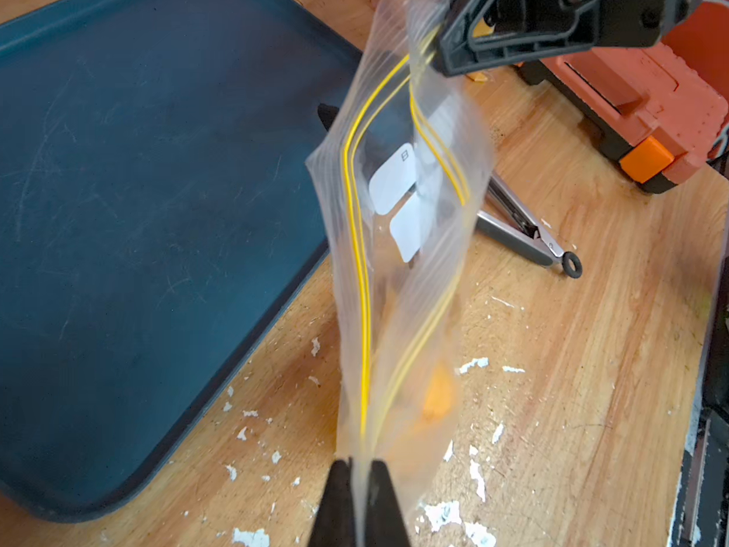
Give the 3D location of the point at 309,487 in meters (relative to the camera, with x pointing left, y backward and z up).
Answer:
(0.031, -0.226, -0.113)

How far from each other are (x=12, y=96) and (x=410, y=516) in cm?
36.0

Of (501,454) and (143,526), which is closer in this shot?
(143,526)

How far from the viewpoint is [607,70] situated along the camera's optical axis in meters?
0.427

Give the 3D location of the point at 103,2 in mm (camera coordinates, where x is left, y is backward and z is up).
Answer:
(213, -313, 208)

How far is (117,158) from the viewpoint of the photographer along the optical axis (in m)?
0.263

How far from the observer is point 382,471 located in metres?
0.090

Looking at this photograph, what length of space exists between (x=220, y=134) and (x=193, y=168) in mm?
36

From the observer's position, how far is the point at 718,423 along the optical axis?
338mm

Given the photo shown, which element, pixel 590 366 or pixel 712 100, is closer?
pixel 590 366

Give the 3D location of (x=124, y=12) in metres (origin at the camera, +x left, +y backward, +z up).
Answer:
(0.198, -0.316, 0.202)

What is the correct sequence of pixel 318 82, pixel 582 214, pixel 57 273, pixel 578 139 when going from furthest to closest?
1. pixel 578 139
2. pixel 582 214
3. pixel 318 82
4. pixel 57 273

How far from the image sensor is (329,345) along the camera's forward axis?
261mm

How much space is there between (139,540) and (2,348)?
0.116 metres

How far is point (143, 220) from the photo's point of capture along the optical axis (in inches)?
9.92

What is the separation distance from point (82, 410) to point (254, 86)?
25.0 centimetres

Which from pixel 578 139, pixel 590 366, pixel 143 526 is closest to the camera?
pixel 143 526

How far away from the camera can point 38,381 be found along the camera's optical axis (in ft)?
0.669

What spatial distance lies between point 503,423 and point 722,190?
1.517ft

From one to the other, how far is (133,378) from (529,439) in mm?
256

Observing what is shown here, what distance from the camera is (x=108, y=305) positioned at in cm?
22.7

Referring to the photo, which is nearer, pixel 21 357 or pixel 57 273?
pixel 21 357

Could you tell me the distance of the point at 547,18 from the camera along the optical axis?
6.38 inches
